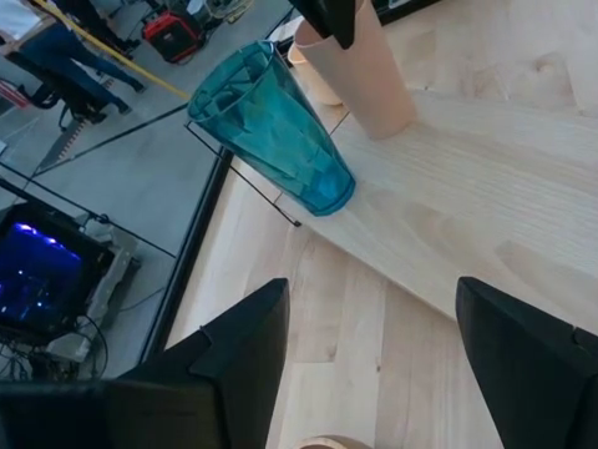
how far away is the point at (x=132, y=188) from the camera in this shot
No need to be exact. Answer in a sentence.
Looking through the camera, the point at (x=132, y=188) is about 296 centimetres away.

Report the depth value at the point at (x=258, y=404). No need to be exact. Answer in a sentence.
Measured from the camera, the point at (x=258, y=404) is 8 centimetres away.

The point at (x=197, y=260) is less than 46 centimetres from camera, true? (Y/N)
N

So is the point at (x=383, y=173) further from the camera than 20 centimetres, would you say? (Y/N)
Y

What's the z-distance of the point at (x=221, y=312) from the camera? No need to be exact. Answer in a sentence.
The camera is separated from the point at (x=221, y=312) by 49 centimetres.

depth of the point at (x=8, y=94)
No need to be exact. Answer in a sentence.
The point at (x=8, y=94) is at a depth of 460 centimetres.

